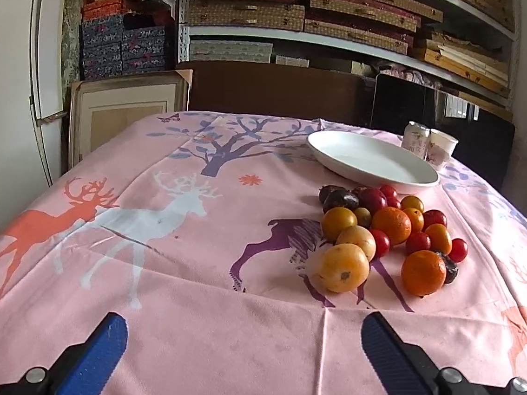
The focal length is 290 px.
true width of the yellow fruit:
4.5 cm
